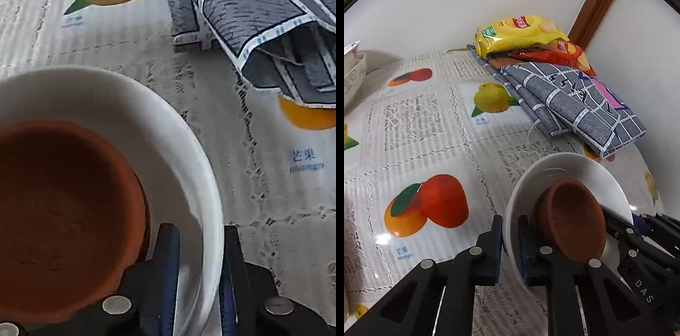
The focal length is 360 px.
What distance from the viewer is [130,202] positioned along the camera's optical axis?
11.5 cm

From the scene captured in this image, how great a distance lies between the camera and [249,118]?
0.552ft

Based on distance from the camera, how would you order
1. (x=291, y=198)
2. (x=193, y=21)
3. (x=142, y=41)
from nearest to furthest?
(x=291, y=198), (x=193, y=21), (x=142, y=41)

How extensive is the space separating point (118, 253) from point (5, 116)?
0.230 feet

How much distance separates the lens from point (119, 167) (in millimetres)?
119

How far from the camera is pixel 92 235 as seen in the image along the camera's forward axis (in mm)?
124

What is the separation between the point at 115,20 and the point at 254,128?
118 mm

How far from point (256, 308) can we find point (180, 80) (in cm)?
13.1

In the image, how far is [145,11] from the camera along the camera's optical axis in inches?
8.51

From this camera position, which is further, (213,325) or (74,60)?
(74,60)

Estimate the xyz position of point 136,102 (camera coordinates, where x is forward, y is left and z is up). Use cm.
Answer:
(12.1, 1.1, 2.2)

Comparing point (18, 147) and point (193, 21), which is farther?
point (193, 21)

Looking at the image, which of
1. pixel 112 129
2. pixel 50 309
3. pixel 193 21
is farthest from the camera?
pixel 193 21

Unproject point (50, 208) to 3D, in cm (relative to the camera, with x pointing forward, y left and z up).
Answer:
(13.0, 4.4, -1.5)

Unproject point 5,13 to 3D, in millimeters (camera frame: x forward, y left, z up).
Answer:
(238, 127, 114)

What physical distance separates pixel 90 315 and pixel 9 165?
0.073m

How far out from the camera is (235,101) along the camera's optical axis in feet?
0.564

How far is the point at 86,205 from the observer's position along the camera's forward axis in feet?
0.420

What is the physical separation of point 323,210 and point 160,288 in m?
0.092

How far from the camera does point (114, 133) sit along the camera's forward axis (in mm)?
131

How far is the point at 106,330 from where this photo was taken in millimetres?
72

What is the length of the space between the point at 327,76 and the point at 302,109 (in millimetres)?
23

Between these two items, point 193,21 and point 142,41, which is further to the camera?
point 142,41
